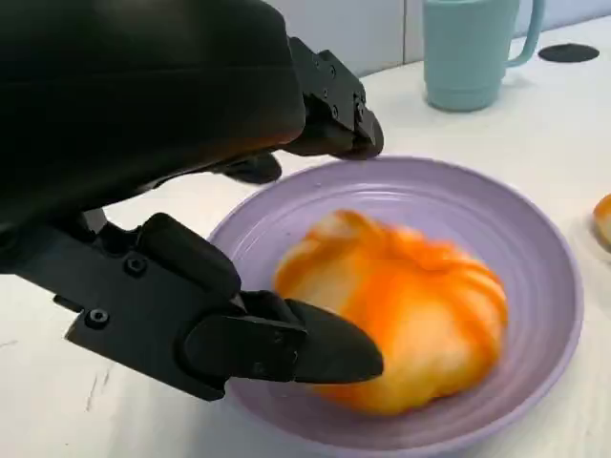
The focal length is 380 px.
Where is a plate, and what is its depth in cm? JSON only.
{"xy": [446, 200], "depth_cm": 22.3}
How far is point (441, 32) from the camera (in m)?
0.282
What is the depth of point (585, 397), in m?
0.151
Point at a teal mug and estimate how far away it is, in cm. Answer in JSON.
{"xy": [468, 32], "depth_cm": 26.9}
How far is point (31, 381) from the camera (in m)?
0.200
